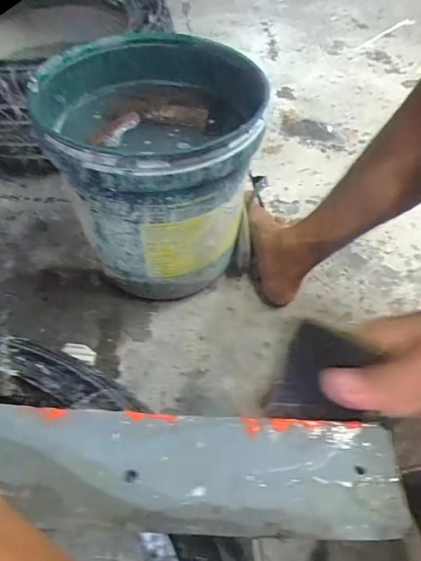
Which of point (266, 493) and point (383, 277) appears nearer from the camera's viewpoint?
point (266, 493)

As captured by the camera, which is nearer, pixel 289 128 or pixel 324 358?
pixel 324 358

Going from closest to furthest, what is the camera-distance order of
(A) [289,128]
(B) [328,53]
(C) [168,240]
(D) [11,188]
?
(C) [168,240] < (D) [11,188] < (A) [289,128] < (B) [328,53]

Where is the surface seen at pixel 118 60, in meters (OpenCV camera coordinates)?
(-0.143, -0.342, 0.618)

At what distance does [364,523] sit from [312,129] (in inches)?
39.75

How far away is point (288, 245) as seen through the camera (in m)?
0.639

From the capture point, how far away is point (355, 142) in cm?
100.0

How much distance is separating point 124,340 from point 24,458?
0.436 m

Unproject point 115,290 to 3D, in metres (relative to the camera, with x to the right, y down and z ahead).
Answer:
(-0.172, 0.017, 0.715)

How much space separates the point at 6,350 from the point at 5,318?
361mm

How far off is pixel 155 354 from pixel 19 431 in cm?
42.0

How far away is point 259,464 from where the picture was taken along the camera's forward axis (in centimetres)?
22.2

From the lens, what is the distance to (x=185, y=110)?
1.991ft

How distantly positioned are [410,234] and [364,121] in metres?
0.397

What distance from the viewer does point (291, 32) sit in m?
1.419

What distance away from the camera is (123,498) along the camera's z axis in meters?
0.211

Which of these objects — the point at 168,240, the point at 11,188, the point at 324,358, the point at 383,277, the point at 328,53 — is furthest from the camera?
the point at 328,53

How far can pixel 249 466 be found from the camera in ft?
0.724

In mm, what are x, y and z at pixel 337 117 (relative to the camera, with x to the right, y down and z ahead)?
(340, -437, 1067)

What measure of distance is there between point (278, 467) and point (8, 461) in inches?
5.92

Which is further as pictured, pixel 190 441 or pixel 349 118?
pixel 349 118

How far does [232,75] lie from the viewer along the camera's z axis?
621 mm

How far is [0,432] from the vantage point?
0.230 meters
